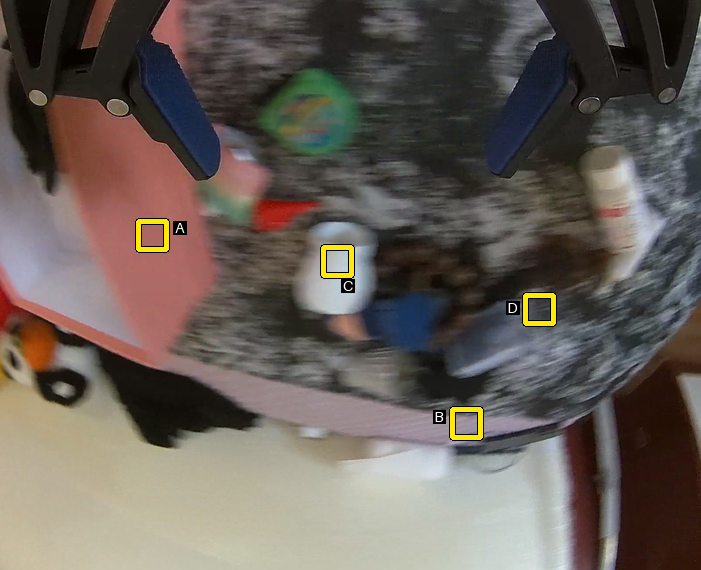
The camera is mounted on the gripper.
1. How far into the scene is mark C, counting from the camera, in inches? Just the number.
8.9
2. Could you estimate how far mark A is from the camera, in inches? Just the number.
7.6
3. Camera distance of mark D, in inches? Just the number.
10.4
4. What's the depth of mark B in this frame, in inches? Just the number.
17.3
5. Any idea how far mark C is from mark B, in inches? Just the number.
15.0
